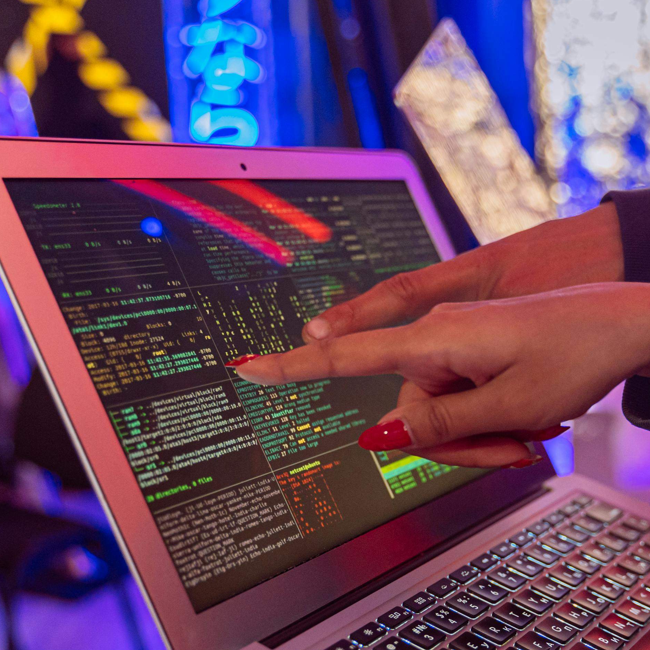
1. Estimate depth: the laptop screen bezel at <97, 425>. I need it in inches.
roughly 13 in
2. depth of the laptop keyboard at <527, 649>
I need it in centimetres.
roughly 36 cm
